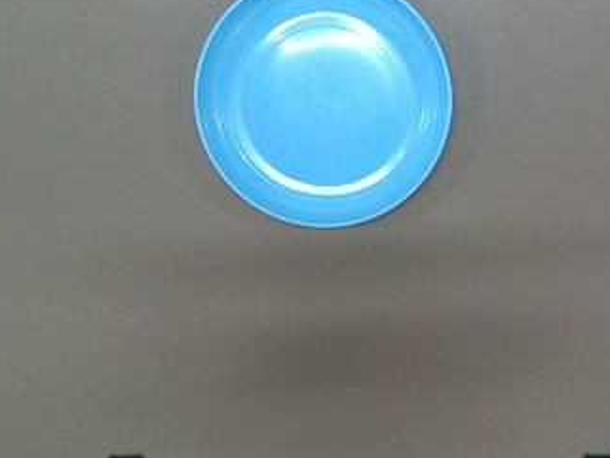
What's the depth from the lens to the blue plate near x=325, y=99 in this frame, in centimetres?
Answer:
About 58cm.
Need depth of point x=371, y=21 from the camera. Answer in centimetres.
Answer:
About 57cm.
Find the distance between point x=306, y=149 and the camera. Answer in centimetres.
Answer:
About 59cm.
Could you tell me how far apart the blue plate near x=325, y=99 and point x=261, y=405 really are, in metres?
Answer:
About 0.27m.
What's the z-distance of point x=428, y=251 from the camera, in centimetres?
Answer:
About 61cm.
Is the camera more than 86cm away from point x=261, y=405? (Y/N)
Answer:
N.
